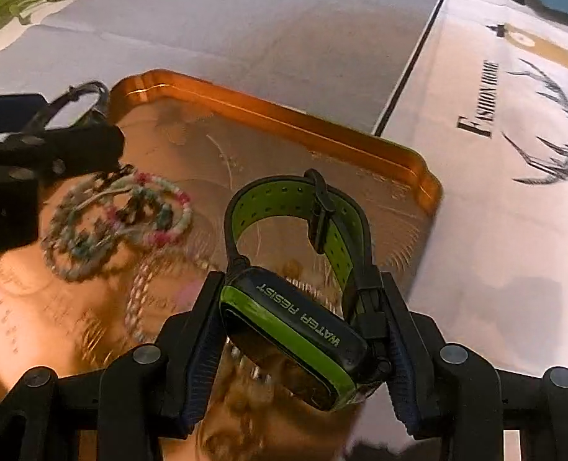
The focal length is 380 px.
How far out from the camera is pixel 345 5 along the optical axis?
1.237ft

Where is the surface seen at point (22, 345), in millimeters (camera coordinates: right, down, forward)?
(-150, 72, 177)

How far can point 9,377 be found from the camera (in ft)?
0.543

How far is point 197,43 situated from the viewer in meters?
0.336

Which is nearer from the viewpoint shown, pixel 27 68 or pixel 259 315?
pixel 259 315

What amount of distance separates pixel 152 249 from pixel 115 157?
3.13 inches

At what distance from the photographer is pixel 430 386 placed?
0.070m

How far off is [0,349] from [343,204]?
0.211m

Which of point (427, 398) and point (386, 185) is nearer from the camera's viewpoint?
point (427, 398)

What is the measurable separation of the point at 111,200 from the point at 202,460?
6.32 inches

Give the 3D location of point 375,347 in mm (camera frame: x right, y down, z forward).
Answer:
(22, 29, 90)

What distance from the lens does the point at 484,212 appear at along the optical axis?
0.217 m

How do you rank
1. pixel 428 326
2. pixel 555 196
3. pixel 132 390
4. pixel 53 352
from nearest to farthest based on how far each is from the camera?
pixel 132 390, pixel 428 326, pixel 53 352, pixel 555 196

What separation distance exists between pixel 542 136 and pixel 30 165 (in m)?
0.333

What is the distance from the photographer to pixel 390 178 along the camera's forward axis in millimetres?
234

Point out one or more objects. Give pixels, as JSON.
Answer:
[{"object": "bracelets", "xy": [122, 219]}]

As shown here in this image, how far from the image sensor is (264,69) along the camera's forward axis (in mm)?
304

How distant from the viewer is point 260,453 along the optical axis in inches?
5.95
